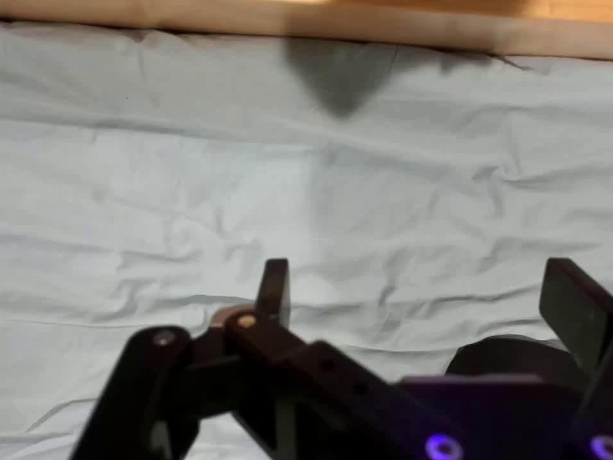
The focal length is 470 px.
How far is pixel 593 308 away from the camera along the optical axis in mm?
126

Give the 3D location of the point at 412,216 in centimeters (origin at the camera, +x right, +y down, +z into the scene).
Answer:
(10.6, -1.4, 46.3)

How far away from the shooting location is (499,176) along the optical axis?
43.8cm

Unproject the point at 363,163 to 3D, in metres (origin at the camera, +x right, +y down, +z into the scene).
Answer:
(0.055, -0.065, 0.454)

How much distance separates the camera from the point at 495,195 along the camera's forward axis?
444 millimetres

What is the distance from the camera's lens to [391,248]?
478 millimetres

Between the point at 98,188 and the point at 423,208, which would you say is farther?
the point at 98,188

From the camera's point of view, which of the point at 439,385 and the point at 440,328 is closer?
the point at 439,385

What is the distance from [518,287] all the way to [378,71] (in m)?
0.254

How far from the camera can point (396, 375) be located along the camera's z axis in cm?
51.5

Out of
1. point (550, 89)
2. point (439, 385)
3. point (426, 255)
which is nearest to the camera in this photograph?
point (439, 385)

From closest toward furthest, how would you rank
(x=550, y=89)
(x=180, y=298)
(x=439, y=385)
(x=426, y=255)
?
1. (x=439, y=385)
2. (x=550, y=89)
3. (x=426, y=255)
4. (x=180, y=298)

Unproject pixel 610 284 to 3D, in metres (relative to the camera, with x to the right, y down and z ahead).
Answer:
(0.302, 0.054, 0.450)

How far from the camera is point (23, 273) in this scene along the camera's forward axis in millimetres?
562

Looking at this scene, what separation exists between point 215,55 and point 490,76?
0.257m

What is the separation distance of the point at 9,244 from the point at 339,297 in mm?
381

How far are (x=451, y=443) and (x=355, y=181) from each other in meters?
0.401

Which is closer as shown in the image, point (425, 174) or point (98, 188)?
point (425, 174)

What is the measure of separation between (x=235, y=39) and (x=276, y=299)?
0.381 metres

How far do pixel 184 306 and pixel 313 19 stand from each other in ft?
1.089

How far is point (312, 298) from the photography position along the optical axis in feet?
1.674

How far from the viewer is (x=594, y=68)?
0.403 m

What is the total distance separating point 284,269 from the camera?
0.482 feet
